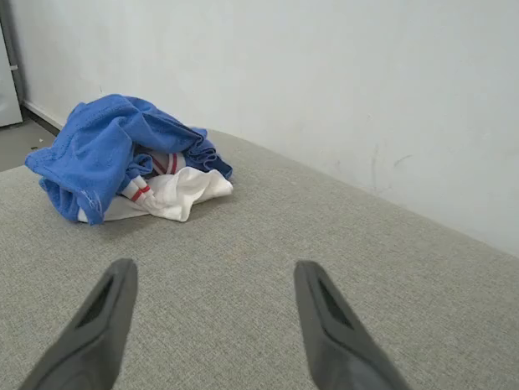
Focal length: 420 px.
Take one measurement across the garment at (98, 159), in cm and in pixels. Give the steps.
True size: about 15.1 cm
Endpoints: (40, 180), (190, 128)
Size in the image = sqrt((190 - 40)^2 + (180 - 128)^2) = 159 px
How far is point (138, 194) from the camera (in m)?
0.367
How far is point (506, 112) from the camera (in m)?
0.445
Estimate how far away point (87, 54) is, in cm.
115.0
